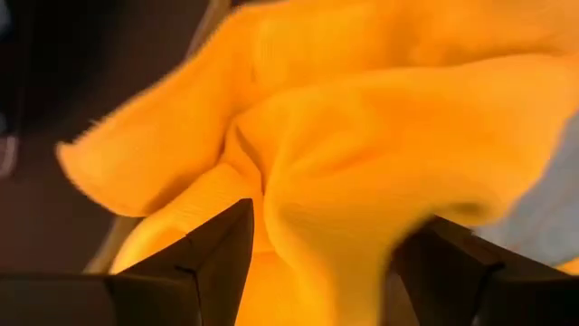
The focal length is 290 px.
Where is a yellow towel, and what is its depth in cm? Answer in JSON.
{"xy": [362, 145], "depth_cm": 10.2}
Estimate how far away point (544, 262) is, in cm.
21.8
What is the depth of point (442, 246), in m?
0.071
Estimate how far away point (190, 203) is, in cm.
13.0
